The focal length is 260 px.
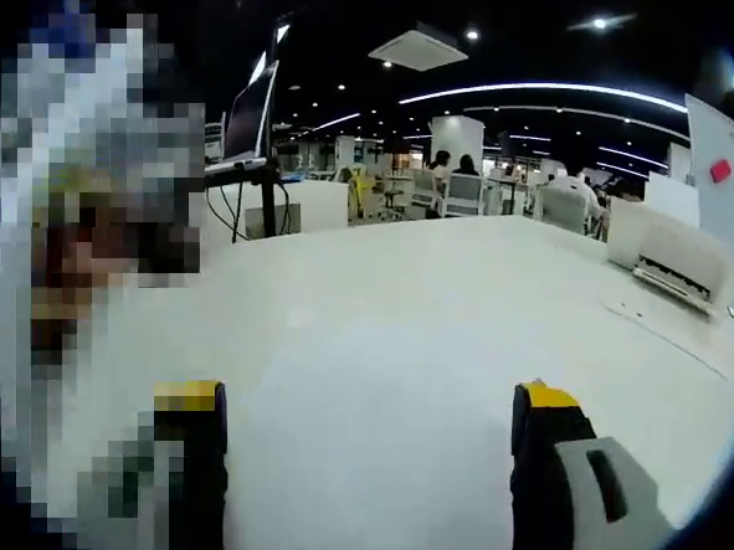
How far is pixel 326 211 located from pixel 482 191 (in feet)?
6.12

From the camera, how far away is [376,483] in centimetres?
8.8

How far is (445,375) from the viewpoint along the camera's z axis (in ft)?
0.50

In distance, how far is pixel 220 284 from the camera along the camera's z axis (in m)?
0.27

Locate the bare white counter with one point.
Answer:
(442, 329)

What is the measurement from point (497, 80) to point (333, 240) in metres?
4.53

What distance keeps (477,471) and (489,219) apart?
0.73m

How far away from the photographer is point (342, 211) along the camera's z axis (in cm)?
191.2

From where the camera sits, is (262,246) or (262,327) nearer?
(262,327)

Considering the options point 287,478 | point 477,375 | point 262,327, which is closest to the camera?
point 287,478

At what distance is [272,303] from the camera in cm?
23.3

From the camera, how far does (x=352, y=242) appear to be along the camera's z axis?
0.42m

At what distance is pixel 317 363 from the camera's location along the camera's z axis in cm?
16.4

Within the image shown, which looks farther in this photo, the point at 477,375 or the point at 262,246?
the point at 262,246

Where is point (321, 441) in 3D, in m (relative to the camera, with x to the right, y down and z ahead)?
(-0.023, 0.082, 0.109)

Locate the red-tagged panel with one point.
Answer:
[719,170]

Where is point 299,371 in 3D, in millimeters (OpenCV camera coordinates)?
(-43, 62, 155)

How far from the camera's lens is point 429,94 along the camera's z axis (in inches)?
158.10

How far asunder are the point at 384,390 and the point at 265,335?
10.1cm

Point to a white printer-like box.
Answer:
(678, 261)
